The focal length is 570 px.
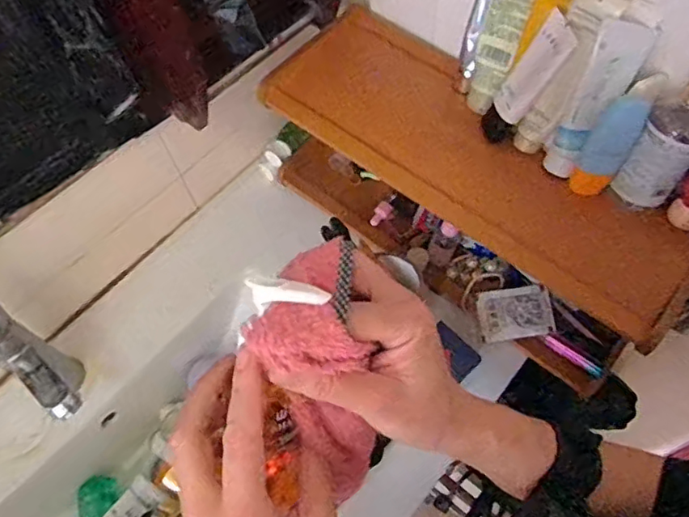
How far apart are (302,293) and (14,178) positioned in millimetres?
399

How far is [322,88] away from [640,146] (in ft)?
1.103

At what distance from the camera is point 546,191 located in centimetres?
56.3

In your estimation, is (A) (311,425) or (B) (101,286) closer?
(A) (311,425)

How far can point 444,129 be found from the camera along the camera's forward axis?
2.002ft

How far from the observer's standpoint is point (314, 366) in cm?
27.8

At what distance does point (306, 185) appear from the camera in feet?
2.523

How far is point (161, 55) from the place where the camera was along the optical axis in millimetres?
542

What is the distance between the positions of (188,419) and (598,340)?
521mm

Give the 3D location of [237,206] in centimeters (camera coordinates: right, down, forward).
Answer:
(-15.0, -7.3, 80.7)

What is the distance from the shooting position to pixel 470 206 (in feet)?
1.846

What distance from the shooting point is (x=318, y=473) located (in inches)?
12.50

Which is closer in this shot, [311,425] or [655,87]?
[311,425]

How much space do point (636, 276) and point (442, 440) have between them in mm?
311

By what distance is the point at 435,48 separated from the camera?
0.663 m

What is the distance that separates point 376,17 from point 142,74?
0.953 ft

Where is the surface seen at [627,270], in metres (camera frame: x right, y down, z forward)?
(0.266, 0.012, 0.523)

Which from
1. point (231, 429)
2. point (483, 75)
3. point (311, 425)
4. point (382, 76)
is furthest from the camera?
point (382, 76)

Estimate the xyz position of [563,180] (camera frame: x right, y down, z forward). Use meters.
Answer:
(0.221, -0.079, 0.564)

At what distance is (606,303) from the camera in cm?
51.1

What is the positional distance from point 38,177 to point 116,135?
3.27 inches

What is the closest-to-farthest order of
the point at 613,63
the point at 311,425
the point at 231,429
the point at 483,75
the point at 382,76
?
the point at 231,429
the point at 311,425
the point at 613,63
the point at 483,75
the point at 382,76
